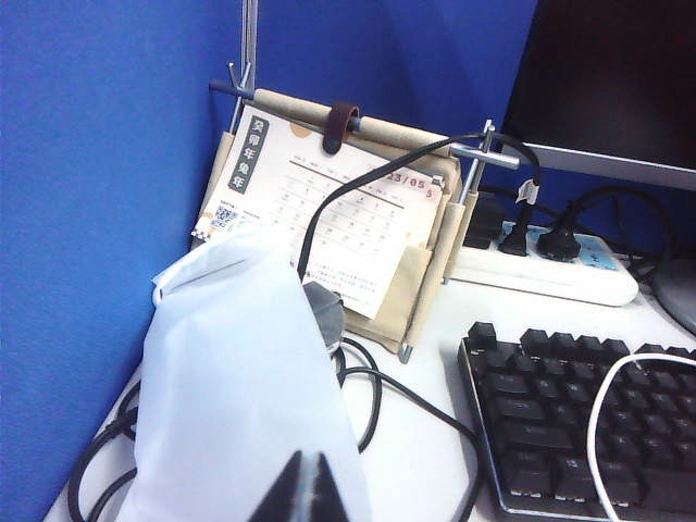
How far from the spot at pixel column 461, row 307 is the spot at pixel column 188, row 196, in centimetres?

The distance is about 24.5 cm.

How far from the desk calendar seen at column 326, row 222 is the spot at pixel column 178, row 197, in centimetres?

The distance is about 10.7 cm.

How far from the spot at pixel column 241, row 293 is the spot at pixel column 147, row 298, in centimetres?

The distance is about 6.7 cm.

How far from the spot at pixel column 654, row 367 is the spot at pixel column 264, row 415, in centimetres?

The distance is about 26.5 cm.

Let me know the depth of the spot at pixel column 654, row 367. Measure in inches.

13.1 in, roughly.

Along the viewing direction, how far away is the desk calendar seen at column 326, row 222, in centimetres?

36.4 cm.

